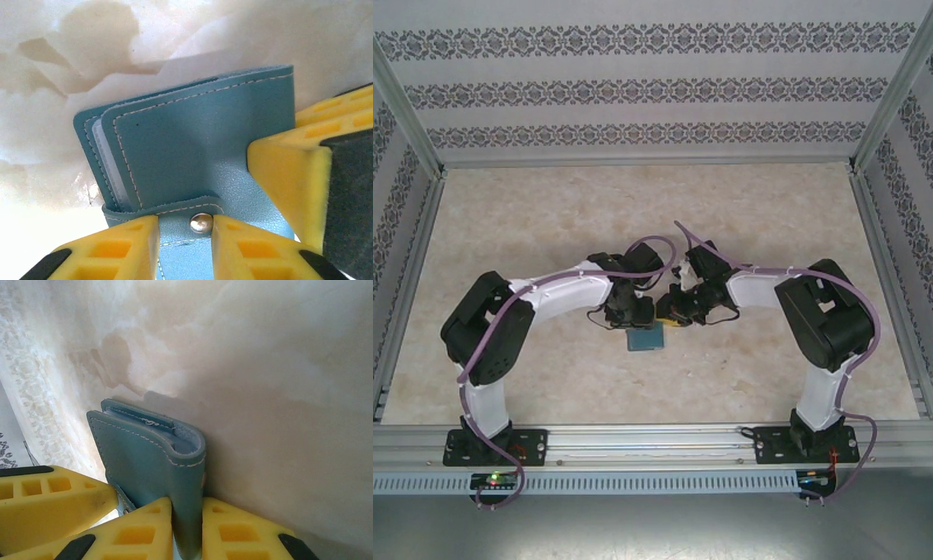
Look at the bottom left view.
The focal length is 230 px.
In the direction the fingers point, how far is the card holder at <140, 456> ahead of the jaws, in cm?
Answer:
Approx. 0.7 centimeters
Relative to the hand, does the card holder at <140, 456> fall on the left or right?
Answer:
Left
